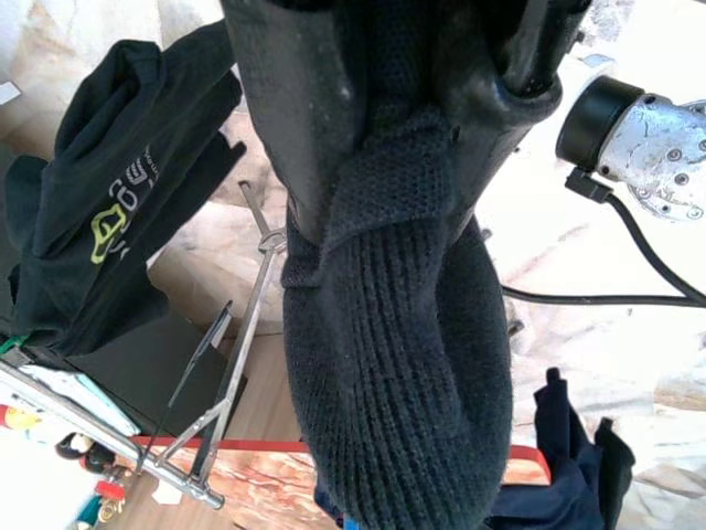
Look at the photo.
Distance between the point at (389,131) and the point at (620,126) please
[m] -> Straight line: 0.249 m.
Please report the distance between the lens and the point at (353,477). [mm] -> Estimated at 65 mm.
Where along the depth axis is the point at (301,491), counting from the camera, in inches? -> Approximately 35.4 in.
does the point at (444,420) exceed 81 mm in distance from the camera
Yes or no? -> No
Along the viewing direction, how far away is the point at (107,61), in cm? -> Close to 57.0 cm.
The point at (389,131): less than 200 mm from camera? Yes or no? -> Yes
